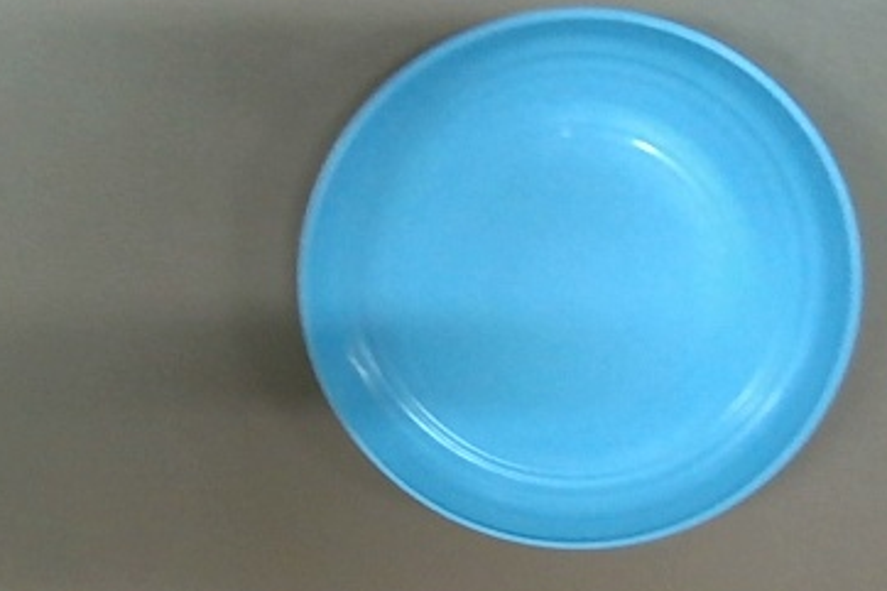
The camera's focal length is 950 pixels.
1. would the blue plate near (581, 253) be more than 40 centimetres across
Options: No | Yes
No
2. For this image, determine the depth of the blue plate near (581, 253).
Options: 34.9 centimetres | 20.5 centimetres
34.9 centimetres
